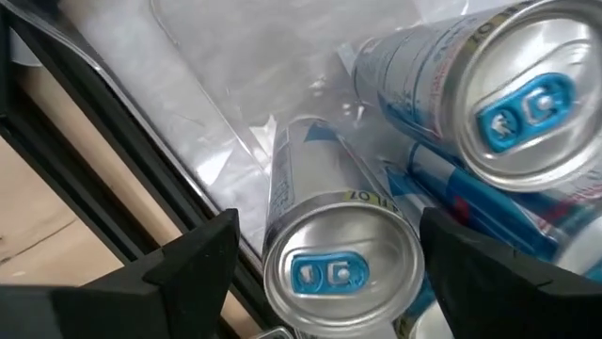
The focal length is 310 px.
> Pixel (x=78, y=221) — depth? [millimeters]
Pixel (x=78, y=221) sits about 239 mm away.
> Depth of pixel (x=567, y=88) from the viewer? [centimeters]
The camera is 8.6 cm from pixel (x=567, y=88).
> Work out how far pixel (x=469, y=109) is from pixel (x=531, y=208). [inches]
Just about 2.2 in.
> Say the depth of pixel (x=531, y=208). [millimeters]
I'd estimate 115 mm.
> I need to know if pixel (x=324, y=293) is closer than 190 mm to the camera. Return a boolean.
True
